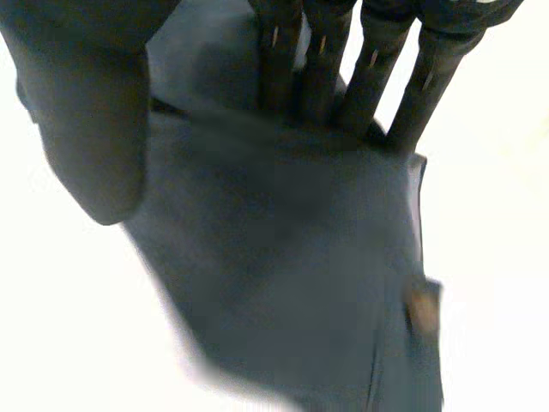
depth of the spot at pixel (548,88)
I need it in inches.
21.9

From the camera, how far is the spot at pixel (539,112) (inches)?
22.3

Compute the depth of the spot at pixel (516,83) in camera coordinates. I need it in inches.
23.2

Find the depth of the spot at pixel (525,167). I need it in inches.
23.3

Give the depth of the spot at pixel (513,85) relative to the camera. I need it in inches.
23.4

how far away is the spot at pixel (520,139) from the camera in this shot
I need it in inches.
23.3

